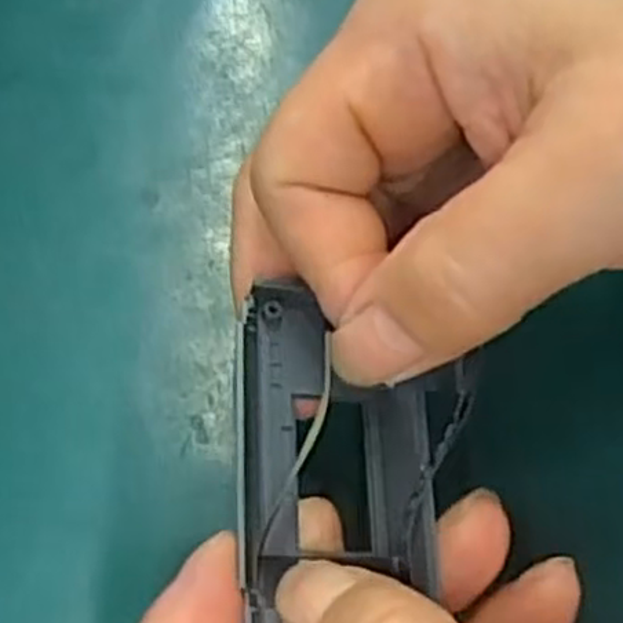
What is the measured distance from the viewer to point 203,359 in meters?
0.240

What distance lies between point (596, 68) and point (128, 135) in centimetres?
15.0

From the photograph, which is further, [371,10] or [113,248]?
[113,248]

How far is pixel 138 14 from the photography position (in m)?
0.288

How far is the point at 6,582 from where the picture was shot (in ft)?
0.692

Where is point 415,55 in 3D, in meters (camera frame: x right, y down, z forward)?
(0.018, -0.045, 0.166)

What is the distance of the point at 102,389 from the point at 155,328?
0.069 feet

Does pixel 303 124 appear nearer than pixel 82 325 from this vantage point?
Yes

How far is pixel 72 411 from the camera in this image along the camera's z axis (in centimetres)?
23.0

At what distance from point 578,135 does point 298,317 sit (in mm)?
69

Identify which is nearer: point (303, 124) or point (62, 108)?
point (303, 124)

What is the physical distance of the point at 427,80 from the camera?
168 millimetres

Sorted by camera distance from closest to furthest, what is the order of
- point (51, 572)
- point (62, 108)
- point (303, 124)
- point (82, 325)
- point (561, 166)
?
1. point (561, 166)
2. point (303, 124)
3. point (51, 572)
4. point (82, 325)
5. point (62, 108)

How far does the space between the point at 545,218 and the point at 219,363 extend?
0.358 feet

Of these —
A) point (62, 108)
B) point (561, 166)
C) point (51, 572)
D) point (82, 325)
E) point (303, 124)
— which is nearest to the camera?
point (561, 166)

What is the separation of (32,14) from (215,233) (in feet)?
0.320

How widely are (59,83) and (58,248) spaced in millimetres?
57

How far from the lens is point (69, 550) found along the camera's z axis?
21.6 centimetres

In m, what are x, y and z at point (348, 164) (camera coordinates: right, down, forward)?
(0.007, -0.028, 0.178)

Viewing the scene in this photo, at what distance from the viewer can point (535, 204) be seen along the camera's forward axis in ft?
0.502

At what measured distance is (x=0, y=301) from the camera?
0.794 feet

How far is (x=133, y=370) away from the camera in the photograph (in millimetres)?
236

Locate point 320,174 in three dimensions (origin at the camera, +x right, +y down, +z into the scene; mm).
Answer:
(2, -26, 177)
